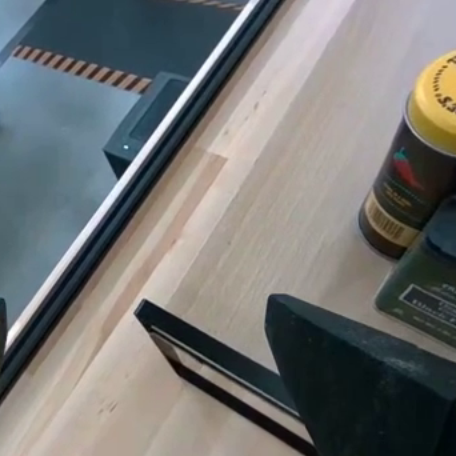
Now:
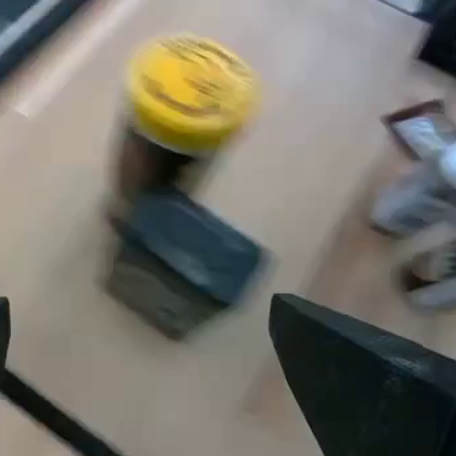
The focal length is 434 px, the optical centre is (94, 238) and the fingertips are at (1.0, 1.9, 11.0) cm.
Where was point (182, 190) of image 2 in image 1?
out of view
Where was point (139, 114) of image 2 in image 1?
[434, 134]
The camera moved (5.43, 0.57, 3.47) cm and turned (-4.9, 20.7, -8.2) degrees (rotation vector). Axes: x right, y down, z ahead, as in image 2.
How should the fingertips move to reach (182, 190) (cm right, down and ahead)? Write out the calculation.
Same point in image 1: out of view, so can't triangulate
Depth ≈ 18.6 cm
Right of the camera = (x - centre x) · depth / focal length = (182 - 94) · 18.6 / 434 = 3.8 cm
Down from the camera = (y - centre y) · depth / focal length = (190 - 238) · 18.6 / 434 = -2.1 cm
Offset = (right, down, depth) - fingertips = (3.8, -2.1, 18.6) - (1.0, 1.9, 11.0) = (2.8, -4.0, 7.6) cm
Would the fingertips close on that exact spot? no
